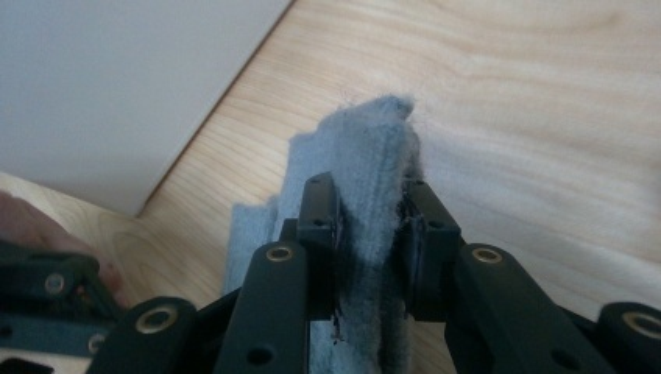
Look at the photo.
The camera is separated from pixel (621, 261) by 11.6 cm.
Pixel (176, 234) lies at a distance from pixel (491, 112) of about 18.5 cm.
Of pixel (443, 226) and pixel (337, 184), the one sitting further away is pixel (337, 184).
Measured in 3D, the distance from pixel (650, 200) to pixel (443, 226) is 9.9 cm.
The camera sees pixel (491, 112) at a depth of 15.7 cm.
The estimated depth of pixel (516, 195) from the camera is 13.8 cm.
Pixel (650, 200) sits 12.0 cm from the camera.
